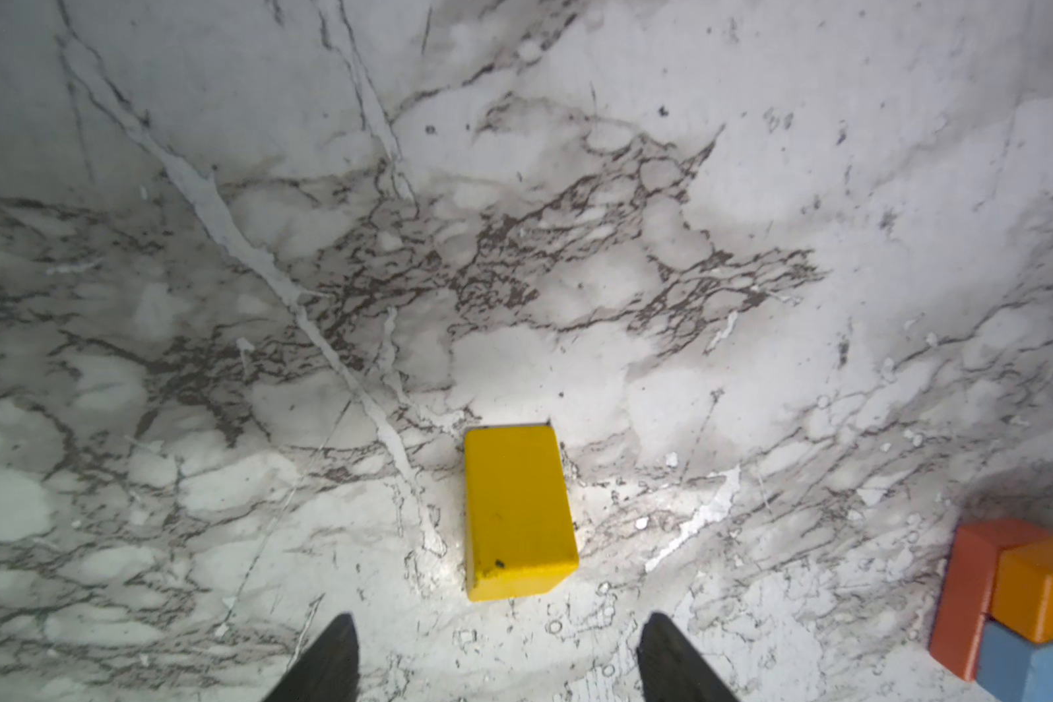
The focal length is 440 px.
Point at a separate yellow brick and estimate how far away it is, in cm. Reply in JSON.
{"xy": [516, 510], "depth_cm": 12.7}
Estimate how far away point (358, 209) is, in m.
0.121
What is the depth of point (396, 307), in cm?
12.8
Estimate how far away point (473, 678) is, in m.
0.162
